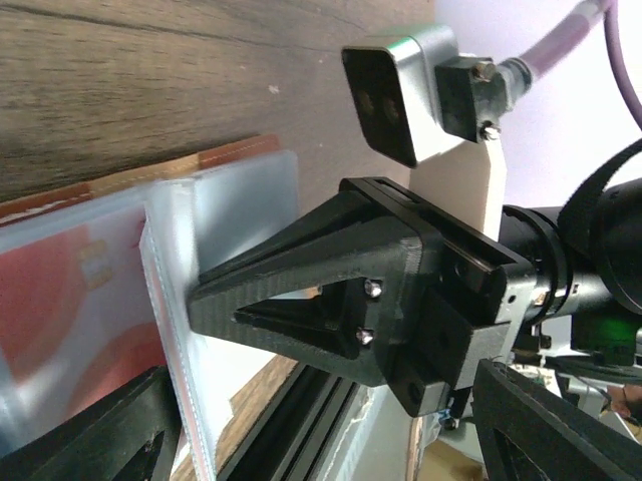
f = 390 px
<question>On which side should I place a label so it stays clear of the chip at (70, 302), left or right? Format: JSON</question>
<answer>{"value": "right"}</answer>
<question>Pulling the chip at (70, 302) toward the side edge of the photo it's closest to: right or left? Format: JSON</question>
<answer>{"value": "left"}</answer>
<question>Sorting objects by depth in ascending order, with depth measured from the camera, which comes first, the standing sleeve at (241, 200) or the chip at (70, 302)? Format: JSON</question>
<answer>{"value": "the chip"}</answer>
